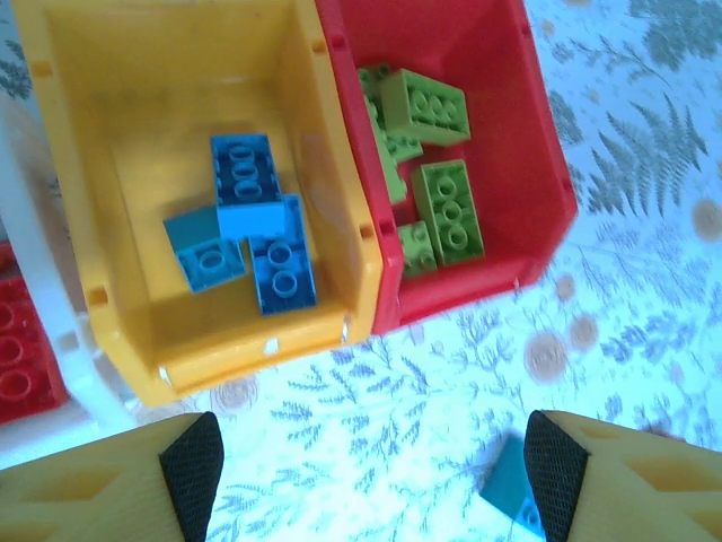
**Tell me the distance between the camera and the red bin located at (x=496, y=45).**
0.260 m

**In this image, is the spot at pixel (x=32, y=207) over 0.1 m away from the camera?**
yes

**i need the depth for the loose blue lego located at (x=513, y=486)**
0.292 m

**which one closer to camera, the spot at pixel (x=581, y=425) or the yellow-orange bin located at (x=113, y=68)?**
the spot at pixel (x=581, y=425)

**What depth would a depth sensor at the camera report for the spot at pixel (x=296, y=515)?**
0.259 m

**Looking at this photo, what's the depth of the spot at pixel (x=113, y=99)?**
0.237 m

